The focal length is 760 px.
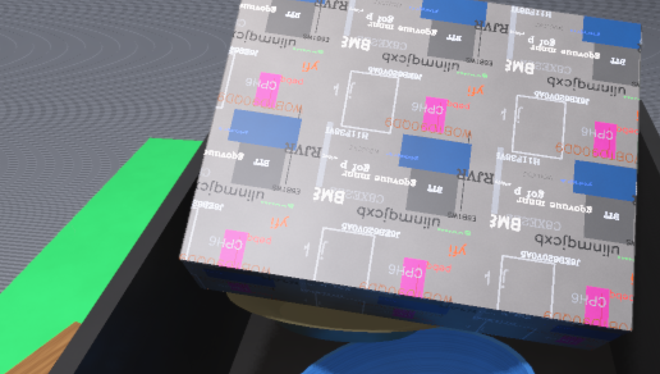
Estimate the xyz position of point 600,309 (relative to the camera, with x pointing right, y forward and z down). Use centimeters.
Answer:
(12.9, 36.0, 5.8)

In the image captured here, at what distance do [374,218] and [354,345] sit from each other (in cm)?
12.1

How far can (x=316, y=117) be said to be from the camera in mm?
397

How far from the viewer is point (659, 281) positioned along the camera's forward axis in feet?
1.451

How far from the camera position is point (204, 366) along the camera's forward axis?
1.642ft

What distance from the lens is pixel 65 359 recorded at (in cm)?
33.2

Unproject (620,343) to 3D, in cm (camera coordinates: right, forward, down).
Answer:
(20.4, 53.1, 11.0)

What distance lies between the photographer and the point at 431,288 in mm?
365

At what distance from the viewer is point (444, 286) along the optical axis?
36.5 centimetres

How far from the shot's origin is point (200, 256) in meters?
0.371

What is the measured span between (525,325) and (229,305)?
0.798 ft

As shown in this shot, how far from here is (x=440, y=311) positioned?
15.15 inches

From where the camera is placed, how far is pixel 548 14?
0.418 meters

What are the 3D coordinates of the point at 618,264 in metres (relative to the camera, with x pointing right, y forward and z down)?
(0.140, 0.368, 0.038)
